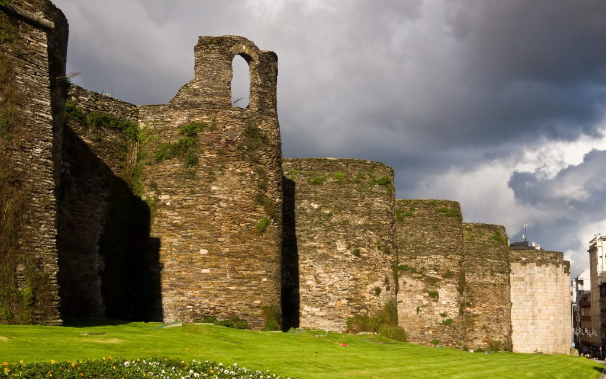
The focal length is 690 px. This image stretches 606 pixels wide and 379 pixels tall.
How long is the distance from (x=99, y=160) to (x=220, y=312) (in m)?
7.19

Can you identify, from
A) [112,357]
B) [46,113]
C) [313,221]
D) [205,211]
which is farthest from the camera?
[313,221]

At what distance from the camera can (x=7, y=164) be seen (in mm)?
18359

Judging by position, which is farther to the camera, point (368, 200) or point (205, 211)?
point (368, 200)

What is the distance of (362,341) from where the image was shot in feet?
96.3

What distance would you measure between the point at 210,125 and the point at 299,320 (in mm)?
10676

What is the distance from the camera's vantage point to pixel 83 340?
16.8m

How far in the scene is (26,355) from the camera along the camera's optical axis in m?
14.2

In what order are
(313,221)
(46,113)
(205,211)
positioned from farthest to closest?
1. (313,221)
2. (205,211)
3. (46,113)

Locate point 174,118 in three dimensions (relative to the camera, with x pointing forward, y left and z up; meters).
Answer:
(27.16, 5.05, 2.79)

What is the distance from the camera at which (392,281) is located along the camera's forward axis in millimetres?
33875

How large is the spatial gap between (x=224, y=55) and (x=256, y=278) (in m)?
9.00

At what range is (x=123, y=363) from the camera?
14.5 meters

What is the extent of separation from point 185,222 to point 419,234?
16722mm

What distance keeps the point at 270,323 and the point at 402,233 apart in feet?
46.8

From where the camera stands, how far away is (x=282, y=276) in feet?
107

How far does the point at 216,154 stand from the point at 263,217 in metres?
2.98

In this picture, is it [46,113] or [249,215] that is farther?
[249,215]

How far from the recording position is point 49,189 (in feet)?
62.9

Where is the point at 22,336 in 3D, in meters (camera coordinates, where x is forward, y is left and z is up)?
(15.95, 6.50, -3.40)

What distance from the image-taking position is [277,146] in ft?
92.5

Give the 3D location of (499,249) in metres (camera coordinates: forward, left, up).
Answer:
(43.84, -12.48, -3.78)

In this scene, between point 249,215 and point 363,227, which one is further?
point 363,227
